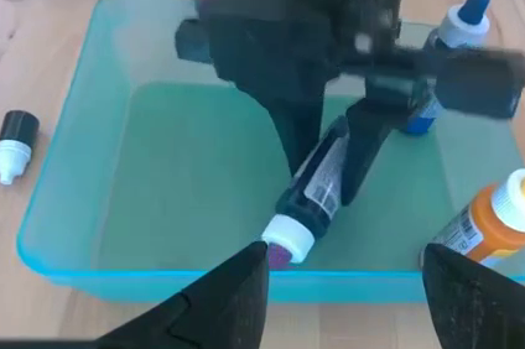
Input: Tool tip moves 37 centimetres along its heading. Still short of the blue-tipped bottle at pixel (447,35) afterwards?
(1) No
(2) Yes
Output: 1
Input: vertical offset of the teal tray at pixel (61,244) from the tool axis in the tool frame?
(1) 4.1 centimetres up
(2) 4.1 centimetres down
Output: 2
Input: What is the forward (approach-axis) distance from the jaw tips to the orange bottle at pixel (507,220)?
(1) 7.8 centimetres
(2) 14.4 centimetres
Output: 1
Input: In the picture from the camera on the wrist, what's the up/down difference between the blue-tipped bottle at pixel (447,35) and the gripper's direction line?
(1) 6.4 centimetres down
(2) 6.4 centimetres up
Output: 2
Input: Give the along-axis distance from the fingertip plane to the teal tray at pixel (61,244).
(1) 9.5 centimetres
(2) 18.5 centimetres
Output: 1
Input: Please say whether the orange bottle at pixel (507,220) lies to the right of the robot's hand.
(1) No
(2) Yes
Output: 2
